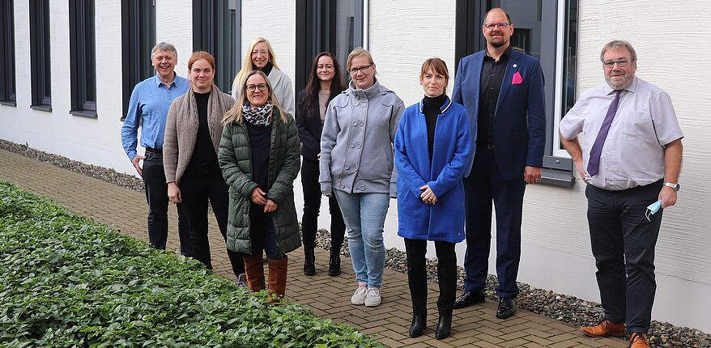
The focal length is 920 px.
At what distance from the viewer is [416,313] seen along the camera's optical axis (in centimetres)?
607

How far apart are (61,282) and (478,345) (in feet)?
8.59

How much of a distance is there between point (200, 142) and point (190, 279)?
2.36m

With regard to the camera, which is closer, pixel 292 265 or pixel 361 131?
pixel 361 131

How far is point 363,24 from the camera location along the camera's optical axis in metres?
9.48

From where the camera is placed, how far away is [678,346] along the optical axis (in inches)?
228

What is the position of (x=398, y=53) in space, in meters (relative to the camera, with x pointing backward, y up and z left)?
(-8.86, 1.16, -0.42)

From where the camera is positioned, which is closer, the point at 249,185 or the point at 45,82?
the point at 249,185

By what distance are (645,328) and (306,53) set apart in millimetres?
5954

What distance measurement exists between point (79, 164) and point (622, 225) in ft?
41.5

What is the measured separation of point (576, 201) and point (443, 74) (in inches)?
65.1

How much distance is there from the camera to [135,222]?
10.7 m

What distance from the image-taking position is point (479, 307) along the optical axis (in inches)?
267

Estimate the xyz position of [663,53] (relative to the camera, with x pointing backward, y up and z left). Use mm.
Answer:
(-6168, 810, -2076)

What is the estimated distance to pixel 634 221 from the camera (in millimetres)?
5590

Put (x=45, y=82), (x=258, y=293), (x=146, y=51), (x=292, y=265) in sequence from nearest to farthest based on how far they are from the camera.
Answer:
1. (x=258, y=293)
2. (x=292, y=265)
3. (x=146, y=51)
4. (x=45, y=82)

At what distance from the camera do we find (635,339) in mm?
5578

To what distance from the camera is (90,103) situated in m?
17.0

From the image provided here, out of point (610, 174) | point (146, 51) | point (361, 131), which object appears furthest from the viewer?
point (146, 51)

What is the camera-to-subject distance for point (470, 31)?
8.09 m

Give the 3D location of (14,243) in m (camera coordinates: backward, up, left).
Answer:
(-5.48, -0.41, 2.04)

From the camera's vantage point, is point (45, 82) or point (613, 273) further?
point (45, 82)

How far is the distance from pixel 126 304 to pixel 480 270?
334 cm
